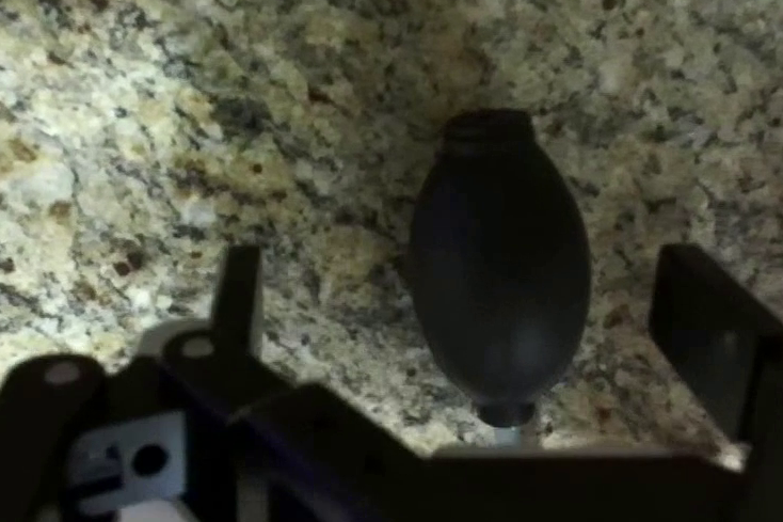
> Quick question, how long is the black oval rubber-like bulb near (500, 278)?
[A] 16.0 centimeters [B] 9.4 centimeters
B
